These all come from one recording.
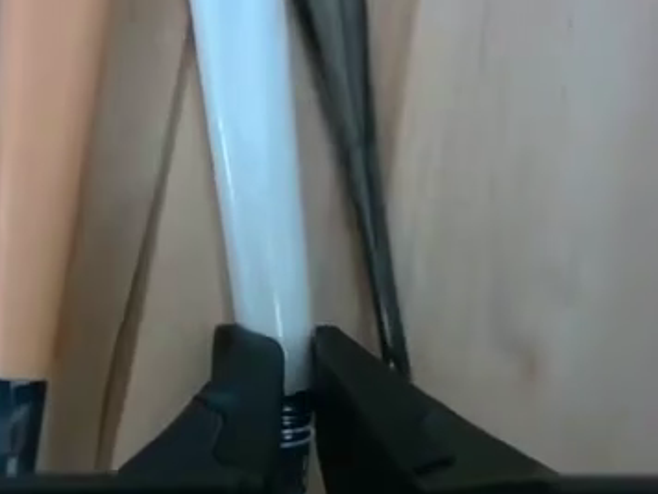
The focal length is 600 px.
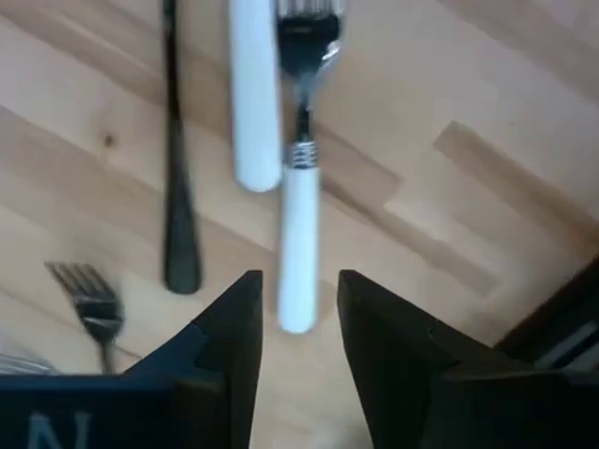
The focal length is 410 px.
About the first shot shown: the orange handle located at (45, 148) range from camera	92 millimetres
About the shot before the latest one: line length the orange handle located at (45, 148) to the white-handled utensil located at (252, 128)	36 millimetres
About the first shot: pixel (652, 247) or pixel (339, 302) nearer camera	Pixel (339, 302)
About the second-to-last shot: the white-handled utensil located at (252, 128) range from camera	108 millimetres
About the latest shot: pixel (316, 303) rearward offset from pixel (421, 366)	127 millimetres
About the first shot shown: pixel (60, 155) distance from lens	93 millimetres
